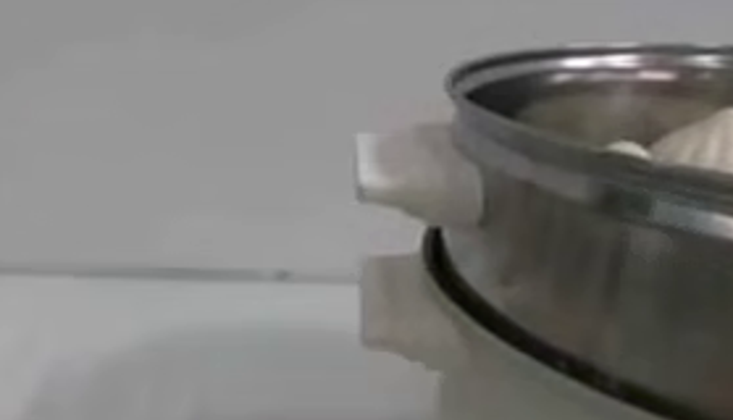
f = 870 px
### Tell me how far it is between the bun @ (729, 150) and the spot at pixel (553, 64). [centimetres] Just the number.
8.9

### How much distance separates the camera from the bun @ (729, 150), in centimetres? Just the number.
41.9

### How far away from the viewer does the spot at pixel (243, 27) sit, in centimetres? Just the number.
64.9

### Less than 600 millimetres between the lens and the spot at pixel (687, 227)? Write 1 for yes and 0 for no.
1

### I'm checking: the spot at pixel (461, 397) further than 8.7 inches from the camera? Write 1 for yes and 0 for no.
1

